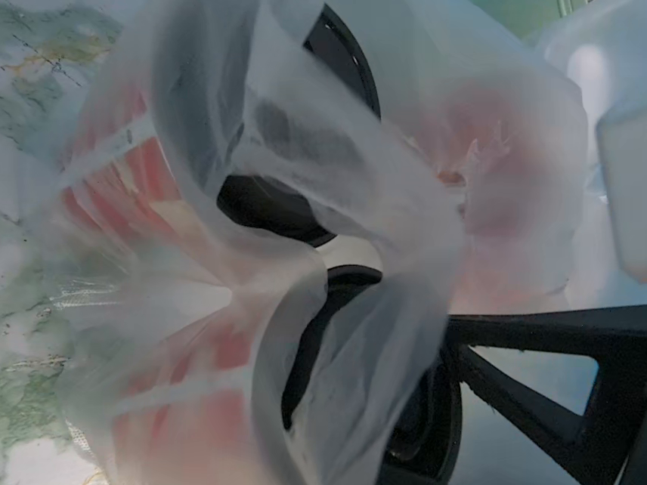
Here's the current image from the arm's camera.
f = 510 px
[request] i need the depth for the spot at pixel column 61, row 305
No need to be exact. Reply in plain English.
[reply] The z-distance from the camera to the spot at pixel column 61, row 305 is 11 inches.
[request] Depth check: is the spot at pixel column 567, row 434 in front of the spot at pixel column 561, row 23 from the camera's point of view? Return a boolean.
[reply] true
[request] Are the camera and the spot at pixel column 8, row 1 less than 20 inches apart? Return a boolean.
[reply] true
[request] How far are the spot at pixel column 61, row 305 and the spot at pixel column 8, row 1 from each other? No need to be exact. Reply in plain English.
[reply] The estimated distance from the spot at pixel column 8, row 1 to the spot at pixel column 61, row 305 is 6 inches.
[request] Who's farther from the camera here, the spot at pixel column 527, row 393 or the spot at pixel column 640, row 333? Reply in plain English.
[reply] Between the spot at pixel column 527, row 393 and the spot at pixel column 640, row 333, the object deeper in the scene is the spot at pixel column 527, row 393.
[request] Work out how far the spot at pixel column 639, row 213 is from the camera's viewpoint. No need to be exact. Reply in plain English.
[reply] The depth at the spot at pixel column 639, row 213 is 3 inches.
